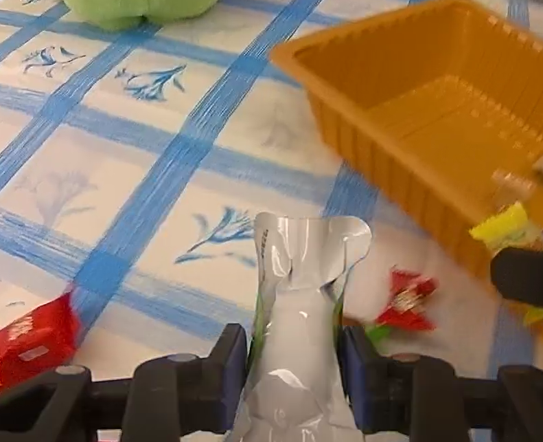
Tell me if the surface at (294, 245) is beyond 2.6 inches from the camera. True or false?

true

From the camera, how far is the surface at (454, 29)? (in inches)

Estimated at 15.4 inches.

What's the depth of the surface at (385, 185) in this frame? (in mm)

I'd estimate 308 millimeters.

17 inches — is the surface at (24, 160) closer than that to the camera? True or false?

true

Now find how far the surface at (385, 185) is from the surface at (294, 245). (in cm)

About 15.8 centimeters, straight-line.

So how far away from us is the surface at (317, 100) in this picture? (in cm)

Somewhere near 28.4 centimeters.

